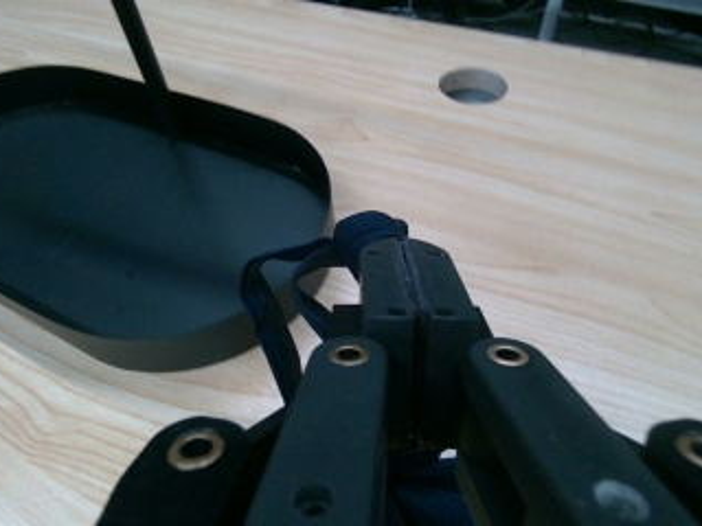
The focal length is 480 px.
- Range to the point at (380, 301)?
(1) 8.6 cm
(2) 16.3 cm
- (1) 8.6 cm
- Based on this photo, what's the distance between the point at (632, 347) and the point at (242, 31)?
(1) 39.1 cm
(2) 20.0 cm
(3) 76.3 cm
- (1) 39.1 cm
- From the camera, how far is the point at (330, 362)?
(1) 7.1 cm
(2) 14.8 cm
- (1) 7.1 cm
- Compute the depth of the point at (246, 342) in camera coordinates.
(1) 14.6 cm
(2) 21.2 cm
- (2) 21.2 cm
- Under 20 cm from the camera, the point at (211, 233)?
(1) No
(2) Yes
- (1) No
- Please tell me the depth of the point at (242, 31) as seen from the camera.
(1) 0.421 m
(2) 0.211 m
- (1) 0.421 m
